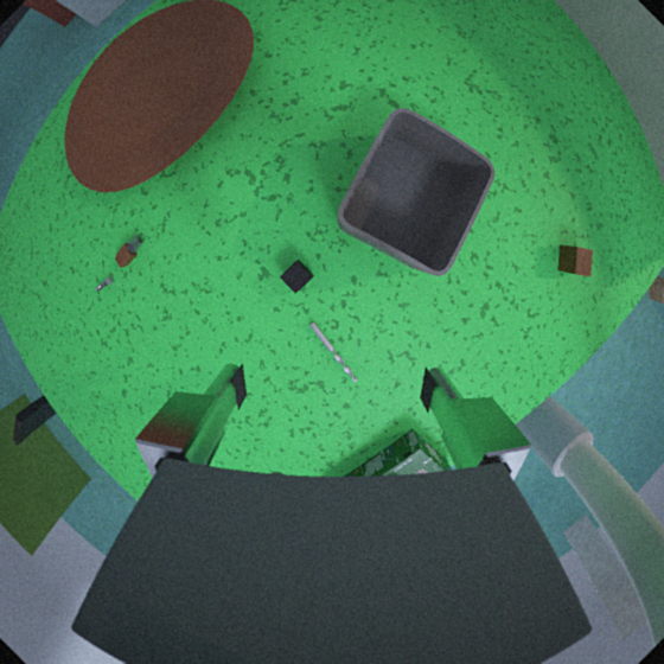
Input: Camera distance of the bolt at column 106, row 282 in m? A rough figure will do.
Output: ~0.23 meters.
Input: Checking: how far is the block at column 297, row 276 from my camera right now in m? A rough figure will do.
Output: ~0.22 meters.
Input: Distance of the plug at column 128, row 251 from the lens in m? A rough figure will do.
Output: ~0.22 meters.
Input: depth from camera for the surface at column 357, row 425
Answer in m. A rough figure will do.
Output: ~0.29 meters.
